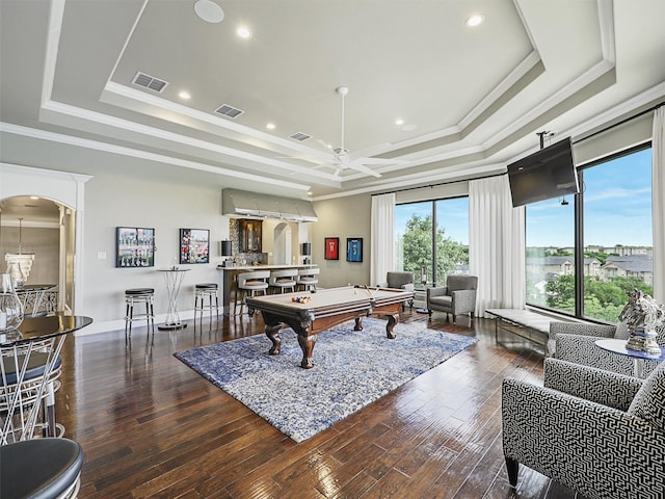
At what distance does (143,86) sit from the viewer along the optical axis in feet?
13.6

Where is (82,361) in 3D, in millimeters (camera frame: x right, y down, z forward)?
(-3241, 1449, 4105)

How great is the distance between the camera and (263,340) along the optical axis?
5.00m

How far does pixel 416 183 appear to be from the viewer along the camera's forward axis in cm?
785

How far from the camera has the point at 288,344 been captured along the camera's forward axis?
4746 mm

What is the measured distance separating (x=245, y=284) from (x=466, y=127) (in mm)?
5230

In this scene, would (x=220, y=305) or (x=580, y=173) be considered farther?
(x=220, y=305)

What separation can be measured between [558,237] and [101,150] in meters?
7.80

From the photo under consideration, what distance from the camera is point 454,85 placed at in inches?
163

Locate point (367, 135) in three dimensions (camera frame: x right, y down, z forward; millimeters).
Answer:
(648, -2119, 5895)

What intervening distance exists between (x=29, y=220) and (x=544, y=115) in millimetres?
12945

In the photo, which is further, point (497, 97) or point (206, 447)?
point (497, 97)

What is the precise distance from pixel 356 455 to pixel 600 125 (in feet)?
16.6

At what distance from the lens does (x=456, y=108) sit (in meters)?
4.84

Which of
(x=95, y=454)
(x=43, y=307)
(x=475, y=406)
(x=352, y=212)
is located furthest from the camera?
(x=352, y=212)

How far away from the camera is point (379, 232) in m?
8.50

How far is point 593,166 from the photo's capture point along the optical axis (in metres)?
4.71

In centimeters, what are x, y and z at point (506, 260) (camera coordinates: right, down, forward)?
(350, 22, 636)

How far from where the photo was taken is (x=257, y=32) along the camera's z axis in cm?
310

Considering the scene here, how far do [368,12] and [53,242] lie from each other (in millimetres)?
11362

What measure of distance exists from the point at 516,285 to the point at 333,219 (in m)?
5.33

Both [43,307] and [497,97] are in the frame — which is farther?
[43,307]

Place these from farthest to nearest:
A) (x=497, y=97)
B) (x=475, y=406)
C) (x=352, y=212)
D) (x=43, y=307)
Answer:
1. (x=352, y=212)
2. (x=43, y=307)
3. (x=497, y=97)
4. (x=475, y=406)
